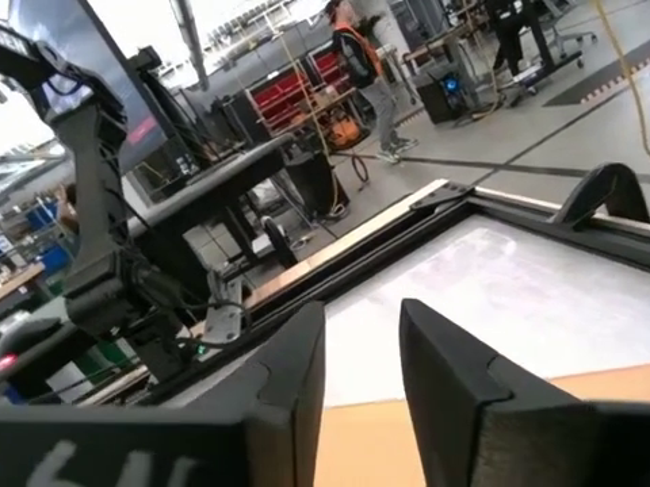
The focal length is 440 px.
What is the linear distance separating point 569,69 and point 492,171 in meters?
1.951

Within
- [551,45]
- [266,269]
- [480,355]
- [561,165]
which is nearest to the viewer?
[480,355]

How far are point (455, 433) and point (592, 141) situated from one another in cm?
290.7

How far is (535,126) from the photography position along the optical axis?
3155mm

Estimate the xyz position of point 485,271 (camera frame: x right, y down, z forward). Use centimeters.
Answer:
(13.7, 2.4, 38.0)

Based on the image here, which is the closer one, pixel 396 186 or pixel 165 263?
pixel 165 263

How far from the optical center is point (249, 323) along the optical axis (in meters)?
0.481

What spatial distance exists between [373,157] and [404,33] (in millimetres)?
1391

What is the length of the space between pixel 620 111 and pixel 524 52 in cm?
192.7

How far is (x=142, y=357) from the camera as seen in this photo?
1.475 feet

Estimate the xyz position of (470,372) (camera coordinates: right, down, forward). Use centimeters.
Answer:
(2.3, 2.0, 6.9)

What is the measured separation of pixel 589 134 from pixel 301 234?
2091mm

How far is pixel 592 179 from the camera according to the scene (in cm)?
33.3

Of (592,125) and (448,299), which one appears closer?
(448,299)

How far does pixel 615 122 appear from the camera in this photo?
255.2 centimetres

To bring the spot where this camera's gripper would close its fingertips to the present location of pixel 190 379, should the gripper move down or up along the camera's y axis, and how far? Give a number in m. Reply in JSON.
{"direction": "down", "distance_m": 0.124}

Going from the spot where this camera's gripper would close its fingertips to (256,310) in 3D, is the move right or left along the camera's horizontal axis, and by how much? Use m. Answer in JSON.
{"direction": "left", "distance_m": 0.089}

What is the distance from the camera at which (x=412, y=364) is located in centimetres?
9.3

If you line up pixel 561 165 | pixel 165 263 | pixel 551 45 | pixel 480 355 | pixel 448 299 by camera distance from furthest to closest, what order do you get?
pixel 551 45 > pixel 561 165 > pixel 165 263 > pixel 448 299 > pixel 480 355

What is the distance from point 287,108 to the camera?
5.241m

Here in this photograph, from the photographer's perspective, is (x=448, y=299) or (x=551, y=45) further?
(x=551, y=45)

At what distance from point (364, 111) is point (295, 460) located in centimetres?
576.3

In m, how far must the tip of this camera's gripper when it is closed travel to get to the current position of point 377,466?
0.143

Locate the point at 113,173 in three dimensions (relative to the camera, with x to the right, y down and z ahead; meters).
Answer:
(-0.249, -0.082, 0.510)

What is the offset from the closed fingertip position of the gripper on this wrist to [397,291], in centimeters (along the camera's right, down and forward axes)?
(6.1, 2.7, 31.5)

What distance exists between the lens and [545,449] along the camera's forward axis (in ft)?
0.163

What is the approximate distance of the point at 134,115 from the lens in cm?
83.4
